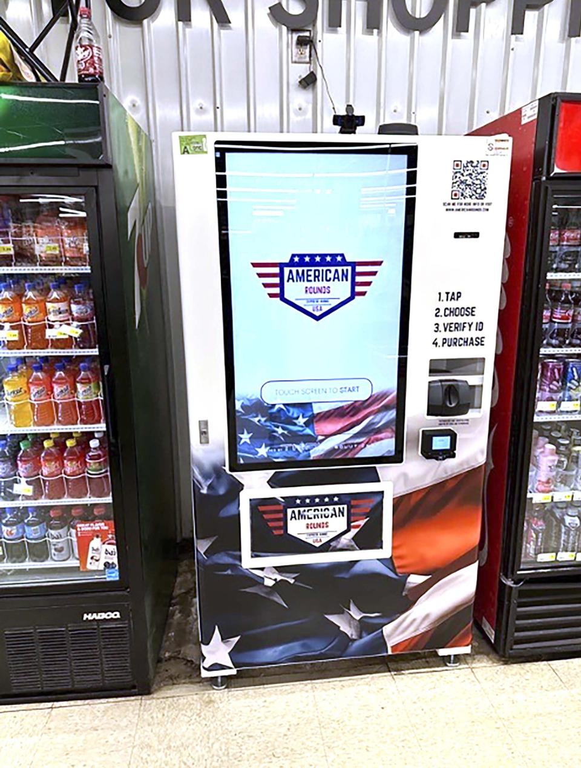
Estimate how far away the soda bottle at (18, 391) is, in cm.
200.8
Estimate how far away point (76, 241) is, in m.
1.90
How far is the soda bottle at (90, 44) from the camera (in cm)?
174.4
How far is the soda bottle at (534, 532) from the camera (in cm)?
237.5
